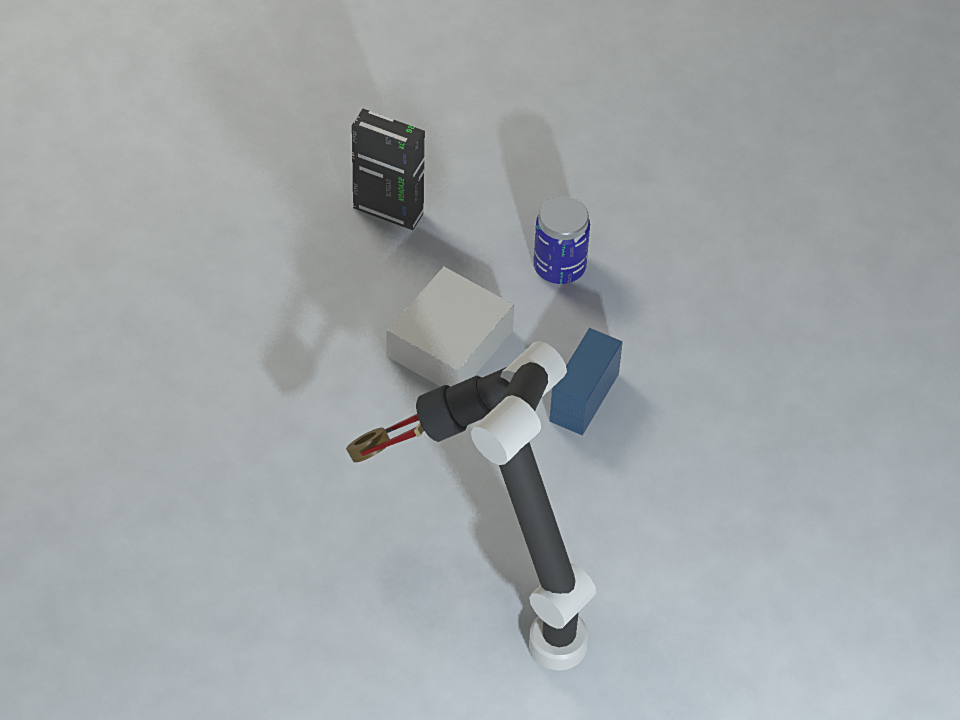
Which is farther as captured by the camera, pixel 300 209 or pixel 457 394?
pixel 300 209

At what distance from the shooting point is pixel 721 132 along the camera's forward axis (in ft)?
13.221

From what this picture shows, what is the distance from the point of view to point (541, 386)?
3356 millimetres

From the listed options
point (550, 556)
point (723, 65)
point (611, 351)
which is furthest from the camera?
point (723, 65)

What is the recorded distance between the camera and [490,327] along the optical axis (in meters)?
3.728

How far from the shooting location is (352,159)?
3.838 m

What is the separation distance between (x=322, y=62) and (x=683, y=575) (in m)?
1.025

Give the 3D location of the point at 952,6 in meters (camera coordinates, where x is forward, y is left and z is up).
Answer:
(4.196, -0.724, 0.542)

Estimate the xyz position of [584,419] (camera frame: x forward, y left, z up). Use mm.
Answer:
(3668, -140, -80)

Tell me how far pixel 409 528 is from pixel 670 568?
1.136ft

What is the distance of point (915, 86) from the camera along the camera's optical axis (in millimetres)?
4095

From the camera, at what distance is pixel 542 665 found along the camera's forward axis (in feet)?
11.409

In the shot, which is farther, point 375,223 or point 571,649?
point 375,223

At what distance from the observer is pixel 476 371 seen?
3750mm

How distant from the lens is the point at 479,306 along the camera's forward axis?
3.749m

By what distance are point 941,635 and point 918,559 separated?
11.7cm

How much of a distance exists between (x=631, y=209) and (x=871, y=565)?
2.191 ft
